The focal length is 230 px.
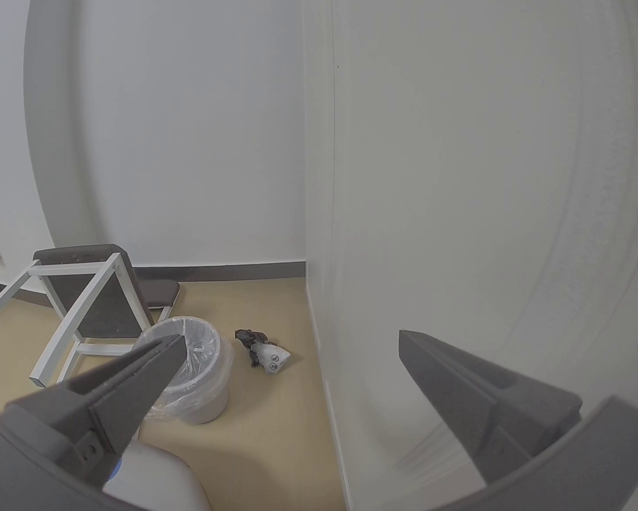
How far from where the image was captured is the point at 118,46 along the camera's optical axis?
475 mm

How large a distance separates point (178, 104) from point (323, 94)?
66.4 cm

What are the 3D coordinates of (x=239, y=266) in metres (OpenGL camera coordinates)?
(-0.375, -0.059, -1.057)

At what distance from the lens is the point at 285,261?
3.562ft

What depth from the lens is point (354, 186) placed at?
0.32m

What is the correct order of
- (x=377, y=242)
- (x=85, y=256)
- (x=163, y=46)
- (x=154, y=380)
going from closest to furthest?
1. (x=154, y=380)
2. (x=377, y=242)
3. (x=85, y=256)
4. (x=163, y=46)

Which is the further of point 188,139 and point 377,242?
point 188,139

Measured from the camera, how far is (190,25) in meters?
0.52

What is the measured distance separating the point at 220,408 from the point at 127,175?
0.96 metres

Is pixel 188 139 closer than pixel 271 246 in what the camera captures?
Yes

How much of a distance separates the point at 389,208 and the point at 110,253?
69.4 centimetres

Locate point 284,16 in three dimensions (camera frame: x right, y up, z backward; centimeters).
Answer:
(-9.9, 87.7, -57.9)

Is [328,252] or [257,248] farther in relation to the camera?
[257,248]

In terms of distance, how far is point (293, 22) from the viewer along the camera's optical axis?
0.60 metres

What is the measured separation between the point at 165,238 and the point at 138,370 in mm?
1093

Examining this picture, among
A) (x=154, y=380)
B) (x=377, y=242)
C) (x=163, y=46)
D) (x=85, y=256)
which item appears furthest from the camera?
(x=163, y=46)

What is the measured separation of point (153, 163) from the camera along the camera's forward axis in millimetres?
755

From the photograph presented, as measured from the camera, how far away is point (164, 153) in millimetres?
747

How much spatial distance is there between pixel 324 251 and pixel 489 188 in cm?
44.3

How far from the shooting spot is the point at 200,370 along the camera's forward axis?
20.23 inches

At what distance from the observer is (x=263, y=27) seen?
23.15 inches

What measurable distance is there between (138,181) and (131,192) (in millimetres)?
64

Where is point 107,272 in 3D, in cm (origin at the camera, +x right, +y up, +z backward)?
(-53.0, -6.2, -44.4)
